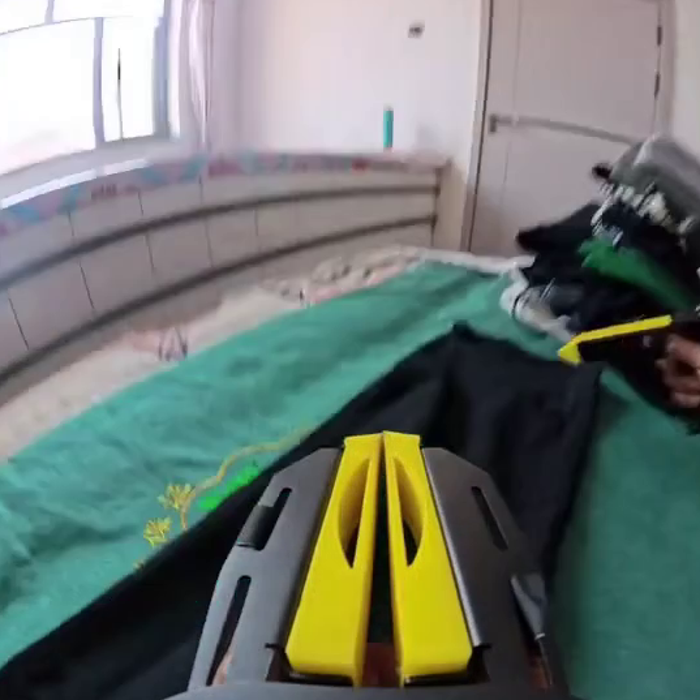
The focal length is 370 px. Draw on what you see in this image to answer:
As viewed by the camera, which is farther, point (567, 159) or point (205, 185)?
point (567, 159)

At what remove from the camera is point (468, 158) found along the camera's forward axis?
2.329 metres

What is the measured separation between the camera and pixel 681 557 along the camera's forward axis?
0.710 feet

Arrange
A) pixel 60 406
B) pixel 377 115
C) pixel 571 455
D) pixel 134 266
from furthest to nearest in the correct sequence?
pixel 377 115 → pixel 134 266 → pixel 60 406 → pixel 571 455

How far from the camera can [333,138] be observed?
2.796 metres

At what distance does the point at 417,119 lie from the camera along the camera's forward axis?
2416mm

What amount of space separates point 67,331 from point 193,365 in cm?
82.6

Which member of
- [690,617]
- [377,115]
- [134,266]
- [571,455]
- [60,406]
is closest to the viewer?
[690,617]

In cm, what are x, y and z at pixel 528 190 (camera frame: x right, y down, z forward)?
(112.2, -110.4, 218.7)

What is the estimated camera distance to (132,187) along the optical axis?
1.044 metres

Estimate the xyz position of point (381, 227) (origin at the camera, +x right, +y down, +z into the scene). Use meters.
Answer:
(0.174, -0.738, 2.181)

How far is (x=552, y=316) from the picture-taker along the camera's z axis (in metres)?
0.647

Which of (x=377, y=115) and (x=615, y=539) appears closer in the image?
(x=615, y=539)

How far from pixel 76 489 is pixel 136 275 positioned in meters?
1.022

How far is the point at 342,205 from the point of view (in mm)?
1858

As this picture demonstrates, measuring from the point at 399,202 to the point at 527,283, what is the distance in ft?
5.618

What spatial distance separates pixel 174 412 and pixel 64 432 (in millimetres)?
156

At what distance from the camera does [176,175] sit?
115.3 centimetres

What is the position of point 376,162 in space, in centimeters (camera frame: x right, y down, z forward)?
(12.1, -104.1, 193.9)

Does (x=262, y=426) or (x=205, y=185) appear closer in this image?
(x=262, y=426)

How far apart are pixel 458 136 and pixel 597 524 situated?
267.4 centimetres

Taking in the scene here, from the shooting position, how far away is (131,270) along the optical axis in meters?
1.129

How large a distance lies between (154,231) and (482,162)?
6.814ft
